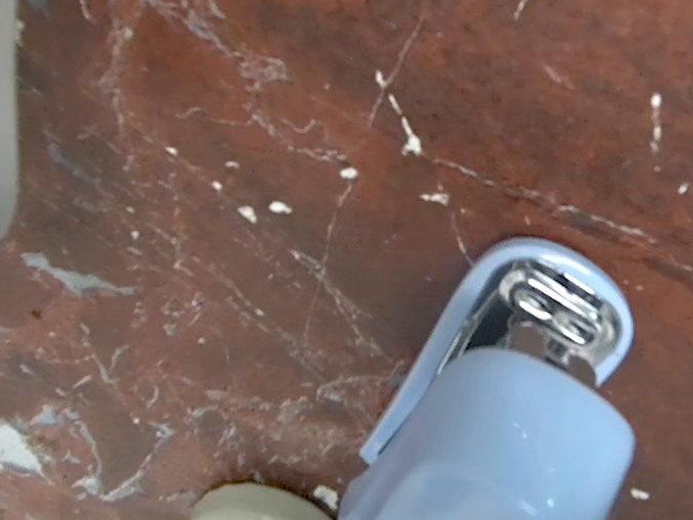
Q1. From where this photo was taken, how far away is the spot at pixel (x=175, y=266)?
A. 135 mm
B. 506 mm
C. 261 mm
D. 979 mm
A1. A

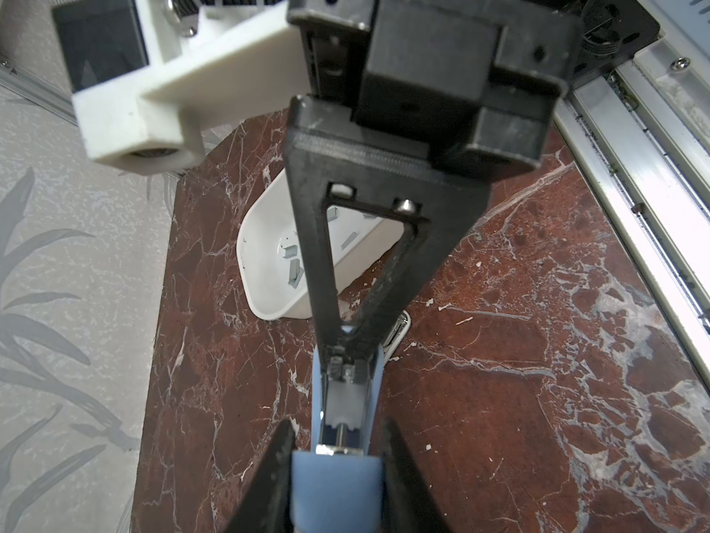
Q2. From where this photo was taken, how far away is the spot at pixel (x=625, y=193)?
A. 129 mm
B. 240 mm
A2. B

